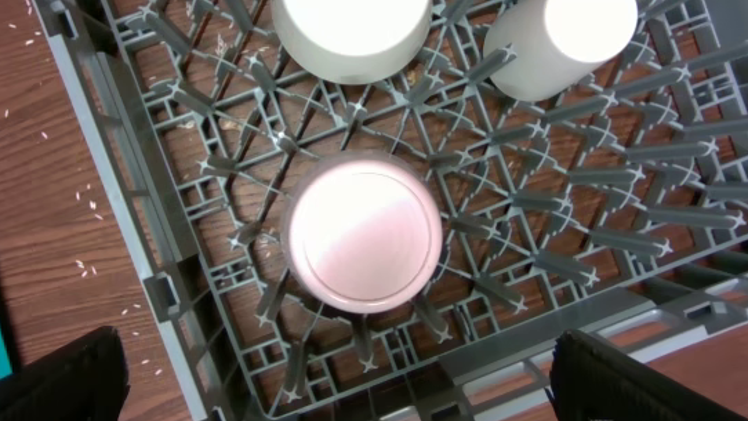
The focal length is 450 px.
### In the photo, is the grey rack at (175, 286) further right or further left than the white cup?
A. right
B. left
B

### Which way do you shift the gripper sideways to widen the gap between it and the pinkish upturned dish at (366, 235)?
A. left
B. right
A

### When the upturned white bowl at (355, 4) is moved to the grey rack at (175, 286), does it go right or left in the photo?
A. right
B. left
B

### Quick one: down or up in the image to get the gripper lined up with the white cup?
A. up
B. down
A

